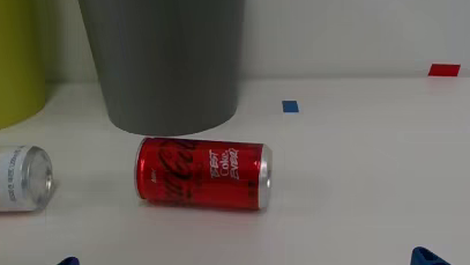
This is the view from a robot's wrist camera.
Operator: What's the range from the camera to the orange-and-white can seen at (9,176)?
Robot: About 34.5 cm.
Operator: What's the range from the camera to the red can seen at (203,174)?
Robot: About 35.1 cm.
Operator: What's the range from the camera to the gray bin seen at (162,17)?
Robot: About 43.6 cm.
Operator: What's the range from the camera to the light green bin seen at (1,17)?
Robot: About 47.6 cm.
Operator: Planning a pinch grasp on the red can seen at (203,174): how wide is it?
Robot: About 5.5 cm.
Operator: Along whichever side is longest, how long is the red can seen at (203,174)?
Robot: About 10.6 cm.
